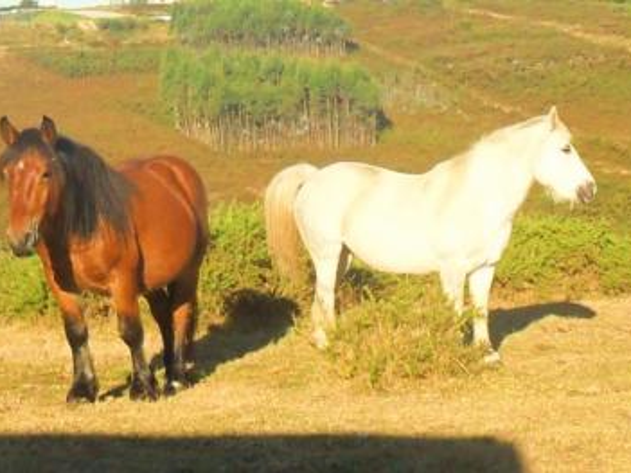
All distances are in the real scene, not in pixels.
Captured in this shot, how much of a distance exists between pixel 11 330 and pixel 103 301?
0.96 m

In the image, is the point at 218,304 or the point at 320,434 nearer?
the point at 320,434

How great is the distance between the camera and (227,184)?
65.2m

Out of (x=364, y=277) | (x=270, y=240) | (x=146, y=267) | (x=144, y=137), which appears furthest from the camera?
(x=144, y=137)

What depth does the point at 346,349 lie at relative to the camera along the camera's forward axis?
8.88 meters

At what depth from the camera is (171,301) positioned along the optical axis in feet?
31.4

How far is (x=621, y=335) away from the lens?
1142 cm

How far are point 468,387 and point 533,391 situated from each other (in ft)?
1.43

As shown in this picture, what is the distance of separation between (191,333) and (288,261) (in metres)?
1.36

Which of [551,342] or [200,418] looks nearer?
[200,418]

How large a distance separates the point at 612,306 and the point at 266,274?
3.69 m

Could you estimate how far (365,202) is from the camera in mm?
9936

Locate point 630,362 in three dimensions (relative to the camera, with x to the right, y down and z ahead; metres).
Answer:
(2.39, 0.96, 9.79)

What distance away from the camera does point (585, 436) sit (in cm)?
694

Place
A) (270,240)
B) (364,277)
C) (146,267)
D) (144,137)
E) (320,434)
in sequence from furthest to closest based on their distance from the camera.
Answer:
(144,137) > (364,277) > (270,240) > (146,267) > (320,434)

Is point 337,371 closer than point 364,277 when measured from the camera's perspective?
Yes

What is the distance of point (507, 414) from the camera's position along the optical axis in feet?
25.3

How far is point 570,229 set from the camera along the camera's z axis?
50.2 feet

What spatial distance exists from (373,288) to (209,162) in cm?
6082

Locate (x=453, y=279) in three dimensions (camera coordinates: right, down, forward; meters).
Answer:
(1.02, 0.32, 9.46)

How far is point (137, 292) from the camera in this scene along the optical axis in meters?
8.48

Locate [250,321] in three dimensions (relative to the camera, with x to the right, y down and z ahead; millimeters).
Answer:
(-640, 835, 12672)

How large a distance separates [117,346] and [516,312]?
4272 mm
